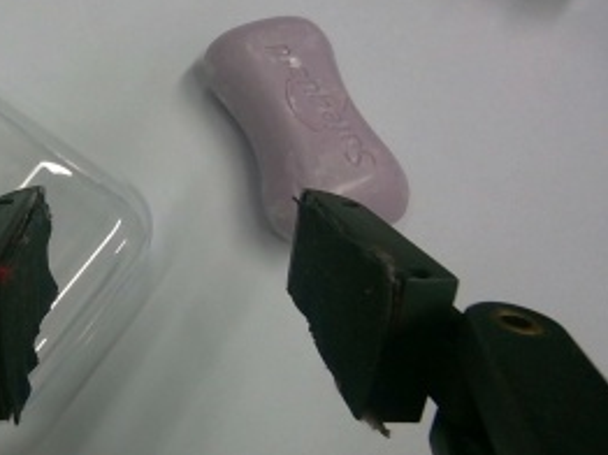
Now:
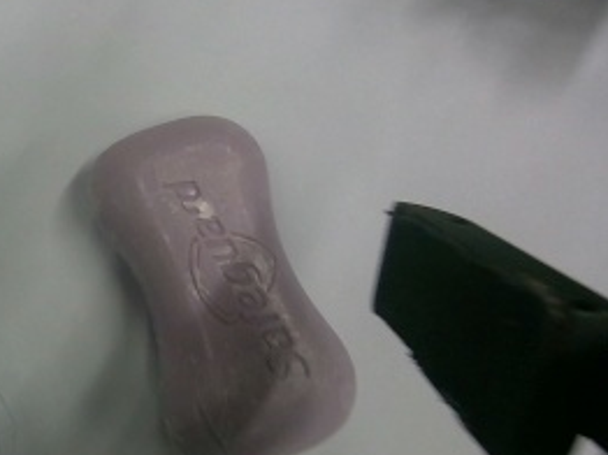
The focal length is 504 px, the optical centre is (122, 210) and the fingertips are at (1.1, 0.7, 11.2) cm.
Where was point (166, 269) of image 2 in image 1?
[268, 98]
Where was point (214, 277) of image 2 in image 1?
[304, 102]
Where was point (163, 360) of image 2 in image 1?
[263, 169]
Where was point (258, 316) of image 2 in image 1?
[337, 127]
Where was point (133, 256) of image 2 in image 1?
[241, 99]
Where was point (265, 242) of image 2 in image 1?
[338, 86]
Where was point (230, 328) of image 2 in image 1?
[318, 133]
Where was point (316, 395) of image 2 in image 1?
[382, 177]
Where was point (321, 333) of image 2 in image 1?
[381, 144]
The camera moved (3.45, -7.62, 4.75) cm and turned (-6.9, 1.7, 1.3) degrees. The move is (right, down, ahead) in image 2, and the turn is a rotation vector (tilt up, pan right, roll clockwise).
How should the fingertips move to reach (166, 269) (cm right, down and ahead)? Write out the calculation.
Match in image 1: (268, 98)
Lens distortion: small
Corrected for the turn = (268, 98) rotated by (6.9, -1.7, -1.3) degrees = (253, 30)
Disparity in y = 30 - 269 = -239 px
Pixels from centre = 30 - 210 = -180 px
Depth = (focal length * move down - pixels from centre * move ahead) / disparity = (504 * (-7.62) - (-180) * 4.75) / (-239) = (-3840.48 - (-855)) / (-239) = -2985.48 / (-239) = 12.5 cm
Right of the camera = (x - centre x) * depth / focal length = (166 - 122) * 12.5 / 504 = 1.1 cm
Down from the camera = (y - centre y) * depth / focal length = (269 - 210) * 12.5 / 504 = 1.5 cm
Offset = (right, down, depth) - fingertips = (1.1, 1.5, 12.5) - (1.1, 0.7, 11.2) = (0.0, 0.8, 1.3) cm
Is that point where the fingertips would close? maybe
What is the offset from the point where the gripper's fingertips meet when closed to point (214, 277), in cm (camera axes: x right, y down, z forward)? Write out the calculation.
Match in image 1: (304, 102)
Lens distortion: small
Corrected for the turn = (304, 102) rotated by (6.9, -1.7, -1.3) degrees = (290, 34)
Disparity in y = 34 - 277 = -243 px
Pixels from centre = 34 - 210 = -176 px
Depth = (focal length * move down - pixels from centre * move ahead) / disparity = (504 * (-7.62) - (-176) * 4.75) / (-243) = (-3840.48 - (-836)) / (-243) = -3004.48 / (-243) = 12.4 cm
Right of the camera = (x - centre x) * depth / focal length = (214 - 122) * 12.4 / 504 = 2.3 cm
Down from the camera = (y - centre y) * depth / focal length = (277 - 210) * 12.4 / 504 = 1.6 cm
Offset = (right, down, depth) - fingertips = (2.3, 1.6, 12.4) - (1.1, 0.7, 11.2) = (1.2, 0.9, 1.2) cm
Is that point where the fingertips would close? maybe
